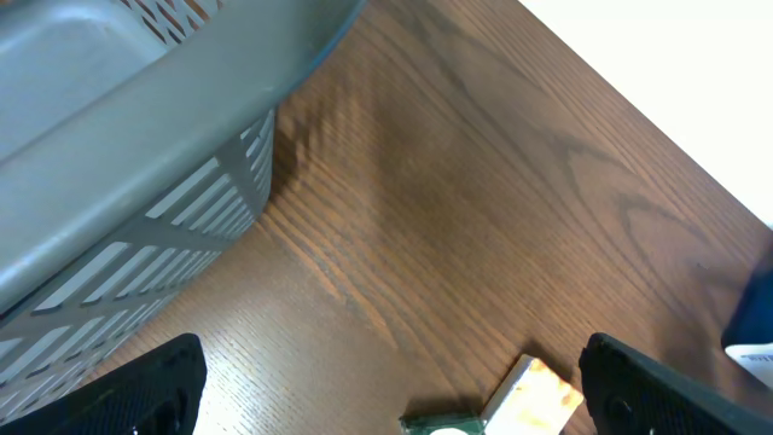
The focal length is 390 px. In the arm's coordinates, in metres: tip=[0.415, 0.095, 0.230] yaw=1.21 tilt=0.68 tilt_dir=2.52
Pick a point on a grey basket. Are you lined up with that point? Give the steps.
Grey basket: at (135, 181)
Where the gripper would land if lowered straight down: (327, 313)
Offset right in the image: about -0.056 m
Offset up in the image: about 0.037 m
Image right, in the arm's axes = (cos(yaw), sin(yaw)) = (cos(1.21), sin(1.21)) = (0.353, 0.936)
Image up, in the arm's axes = (-sin(yaw), cos(yaw)) = (-0.936, 0.353)
Move = offset right * image right + offset up * image up = -0.056 * (0.353, 0.936) + 0.037 * (-0.936, 0.353) = (-0.054, -0.039) m
Goal = tip + move = (0.415, 0.095) + (-0.054, -0.039) = (0.361, 0.056) m
Distance to move = sqrt((-0.054)^2 + (-0.039)^2) = 0.067 m
Lined up (within 0.02 m)? 0.067 >= 0.02, so no
